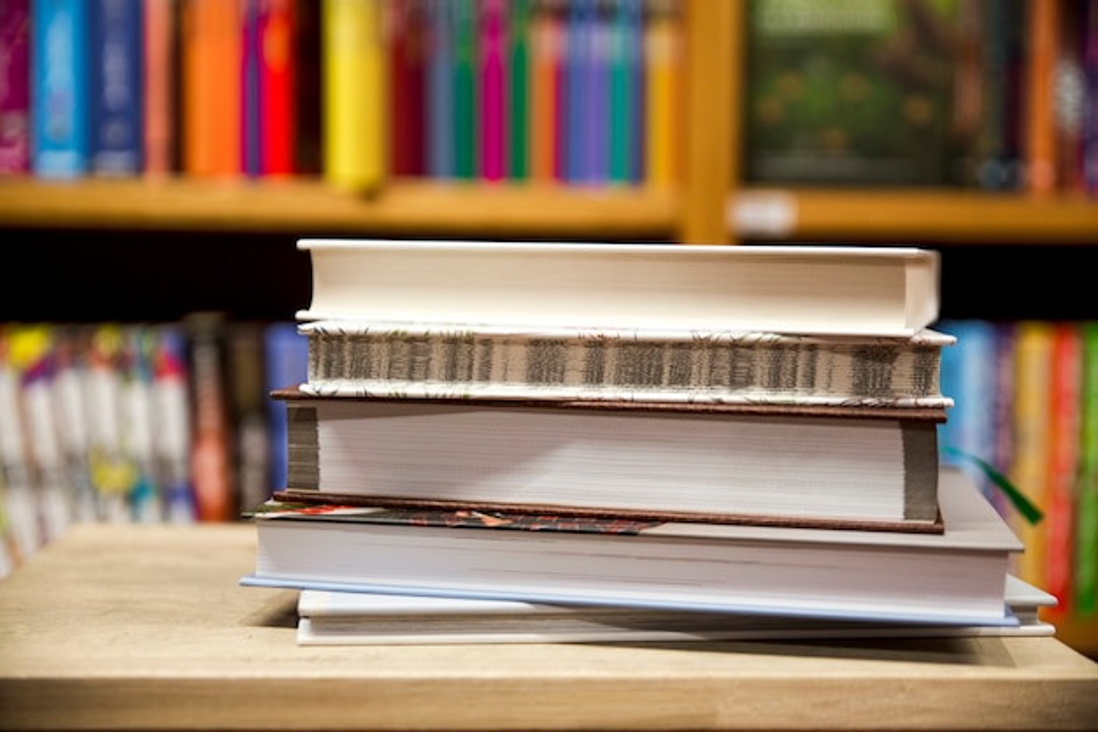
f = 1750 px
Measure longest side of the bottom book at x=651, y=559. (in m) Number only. 0.248
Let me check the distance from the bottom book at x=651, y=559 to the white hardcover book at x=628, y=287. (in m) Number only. 0.092
